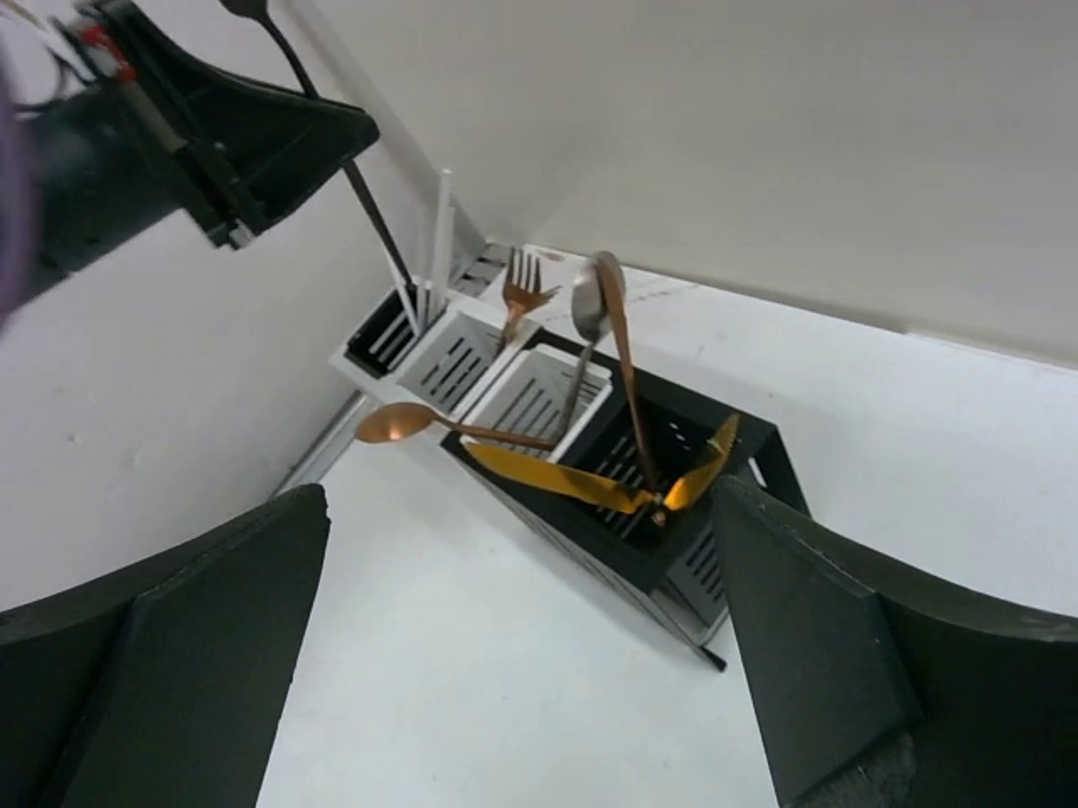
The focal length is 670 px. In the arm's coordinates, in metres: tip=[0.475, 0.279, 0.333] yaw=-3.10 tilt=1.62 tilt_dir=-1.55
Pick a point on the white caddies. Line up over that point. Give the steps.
White caddies: at (442, 357)
Going straight down, the gripper lands at: (784, 798)
Gap right in the image ≈ -0.165 m
Gap up in the image ≈ 0.297 m
Image right, in the arm's axes = (cos(yaw), sin(yaw)) = (cos(-3.10), sin(-3.10)) = (-0.999, -0.042)
Image up, in the arm's axes = (-sin(yaw), cos(yaw)) = (0.042, -0.999)
Move = gap right × image right + gap up × image up = -0.165 × (-0.999, -0.042) + 0.297 × (0.042, -0.999) = (0.177, -0.290) m
Goal = tip + move = (0.475, 0.279) + (0.177, -0.290) = (0.652, -0.011) m
Distance to move = √(0.177² + (-0.290)²) = 0.340 m
Lined up before moving (within 0.02 m)? 0.340 ≥ 0.02, so no
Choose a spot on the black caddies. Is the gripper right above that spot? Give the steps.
Black caddies: at (683, 574)
Going straight down, the gripper lands at: (784, 798)
Gap right in the image ≈ -0.011 m
Gap up in the image ≈ 0.081 m
Image right, in the arm's axes = (cos(yaw), sin(yaw)) = (cos(-3.10), sin(-3.10)) = (-0.999, -0.042)
Image up, in the arm's axes = (-sin(yaw), cos(yaw)) = (0.042, -0.999)
Move = gap right × image right + gap up × image up = -0.011 × (-0.999, -0.042) + 0.081 × (0.042, -0.999) = (0.014, -0.080) m
Goal = tip + move = (0.475, 0.279) + (0.014, -0.080) = (0.489, 0.199) m
Distance to move = √(0.014² + (-0.080)²) = 0.081 m
Lined up (within 0.02 m)? 0.081 ≥ 0.02, so no
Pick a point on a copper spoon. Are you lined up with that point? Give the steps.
Copper spoon: at (400, 423)
Going straight down, the gripper lands at: (784, 798)
Gap right in the image ≈ -0.153 m
Gap up in the image ≈ 0.187 m
Image right, in the arm's axes = (cos(yaw), sin(yaw)) = (cos(-3.10), sin(-3.10)) = (-0.999, -0.042)
Image up, in the arm's axes = (-sin(yaw), cos(yaw)) = (0.042, -0.999)
Move = gap right × image right + gap up × image up = -0.153 × (-0.999, -0.042) + 0.187 × (0.042, -0.999) = (0.161, -0.180) m
Goal = tip + move = (0.475, 0.279) + (0.161, -0.180) = (0.636, 0.099) m
Distance to move = √(0.161² + (-0.180)²) = 0.241 m
Lined up (within 0.02 m)? 0.241 ≥ 0.02, so no
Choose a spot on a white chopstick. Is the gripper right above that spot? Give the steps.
White chopstick: at (442, 228)
Going straight down, the gripper lands at: (784, 798)
Gap right in the image ≈ -0.126 m
Gap up in the image ≈ 0.352 m
Image right, in the arm's axes = (cos(yaw), sin(yaw)) = (cos(-3.10), sin(-3.10)) = (-0.999, -0.042)
Image up, in the arm's axes = (-sin(yaw), cos(yaw)) = (0.042, -0.999)
Move = gap right × image right + gap up × image up = -0.126 × (-0.999, -0.042) + 0.352 × (0.042, -0.999) = (0.141, -0.346) m
Goal = tip + move = (0.475, 0.279) + (0.141, -0.346) = (0.616, -0.067) m
Distance to move = √(0.141² + (-0.346)²) = 0.374 m
Lined up (within 0.02 m)? 0.374 ≥ 0.02, so no
